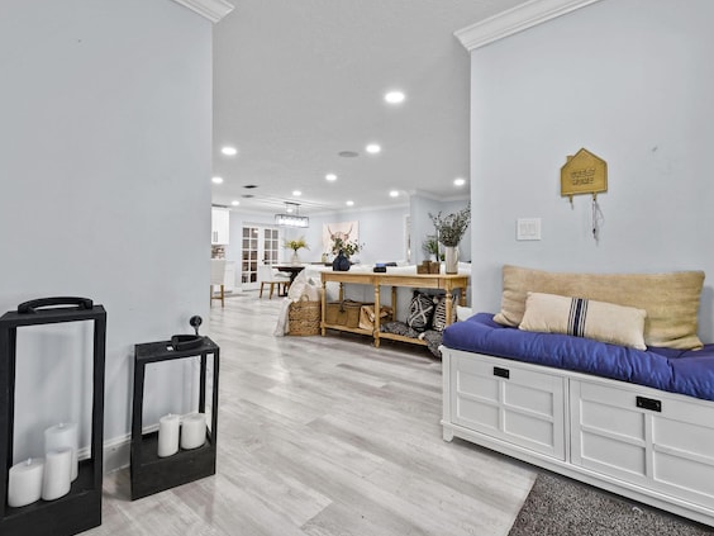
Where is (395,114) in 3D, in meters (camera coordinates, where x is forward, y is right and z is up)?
(3.52, 0.40, 1.53)

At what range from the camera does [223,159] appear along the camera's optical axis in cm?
518

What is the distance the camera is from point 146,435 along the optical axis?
1.72 m

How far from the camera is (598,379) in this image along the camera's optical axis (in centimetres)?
139

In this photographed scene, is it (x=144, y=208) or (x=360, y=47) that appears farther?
(x=360, y=47)

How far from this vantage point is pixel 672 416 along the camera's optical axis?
1236 mm

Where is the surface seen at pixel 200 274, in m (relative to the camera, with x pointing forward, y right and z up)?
(1.95, -0.84, -0.03)

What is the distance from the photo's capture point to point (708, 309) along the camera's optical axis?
1529mm

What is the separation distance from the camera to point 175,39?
6.06 feet

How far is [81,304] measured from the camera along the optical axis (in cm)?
142

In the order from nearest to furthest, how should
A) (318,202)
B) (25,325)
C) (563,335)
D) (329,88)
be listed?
1. (25,325)
2. (563,335)
3. (329,88)
4. (318,202)

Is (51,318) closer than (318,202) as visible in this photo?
Yes

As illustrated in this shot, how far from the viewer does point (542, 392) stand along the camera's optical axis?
60.5 inches

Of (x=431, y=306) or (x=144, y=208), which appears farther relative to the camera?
(x=431, y=306)

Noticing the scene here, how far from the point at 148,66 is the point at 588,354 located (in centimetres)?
238

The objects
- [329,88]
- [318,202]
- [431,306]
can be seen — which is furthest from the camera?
[318,202]

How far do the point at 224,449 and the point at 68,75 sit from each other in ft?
6.03

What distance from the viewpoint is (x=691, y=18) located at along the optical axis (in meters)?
1.58

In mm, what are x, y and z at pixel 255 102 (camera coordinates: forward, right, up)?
(3304, -933, 1532)

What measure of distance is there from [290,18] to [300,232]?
958 centimetres

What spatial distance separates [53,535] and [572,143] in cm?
282

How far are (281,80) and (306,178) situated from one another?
347 cm

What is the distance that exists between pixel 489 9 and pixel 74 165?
2.27 m
